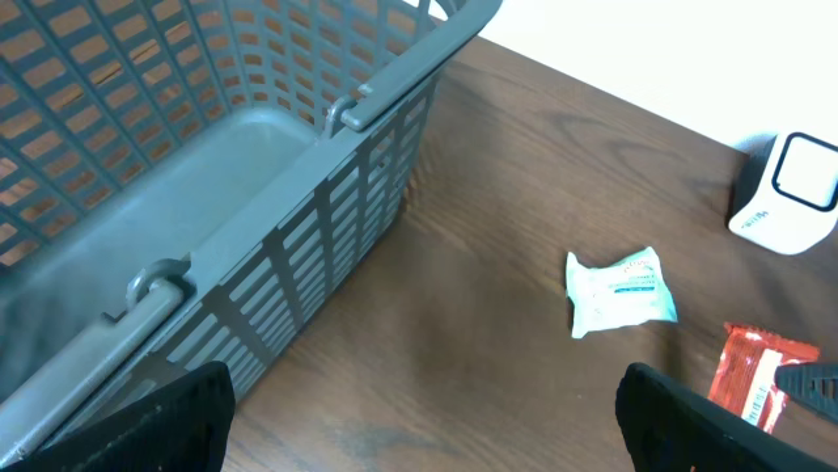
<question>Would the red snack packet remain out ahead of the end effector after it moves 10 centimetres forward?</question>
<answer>Yes</answer>
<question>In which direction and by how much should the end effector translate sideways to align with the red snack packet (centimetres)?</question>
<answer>23.7 centimetres right, approximately.</answer>
